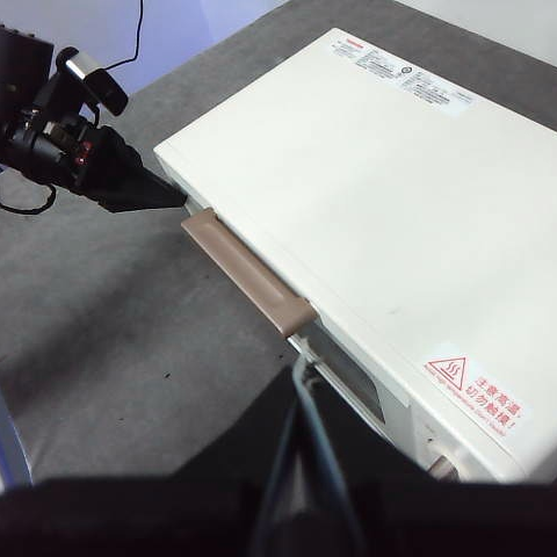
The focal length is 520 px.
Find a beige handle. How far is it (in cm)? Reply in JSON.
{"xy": [288, 310], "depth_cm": 32.7}
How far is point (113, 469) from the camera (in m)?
0.493
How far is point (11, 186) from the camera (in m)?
0.777
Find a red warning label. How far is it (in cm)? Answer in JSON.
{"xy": [450, 368], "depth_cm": 27.0}
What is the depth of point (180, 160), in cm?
41.2
